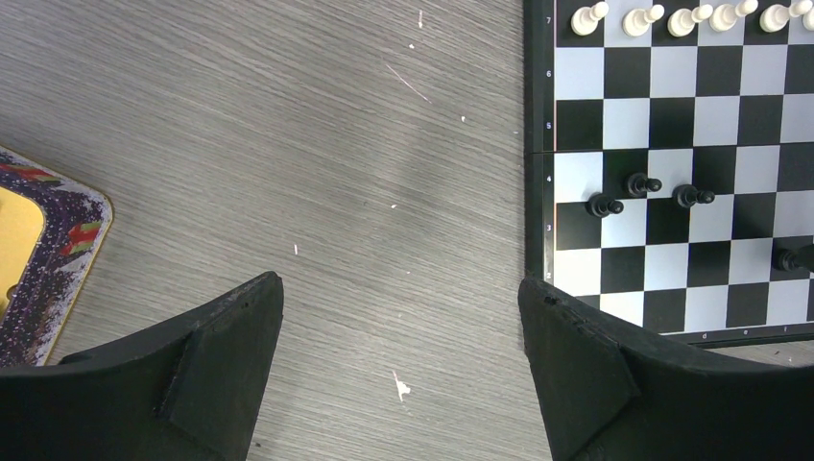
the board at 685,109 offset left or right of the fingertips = Right 184 mm.
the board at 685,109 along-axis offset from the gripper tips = 151 mm.
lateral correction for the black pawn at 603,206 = Right.
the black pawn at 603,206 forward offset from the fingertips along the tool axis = 101 mm.
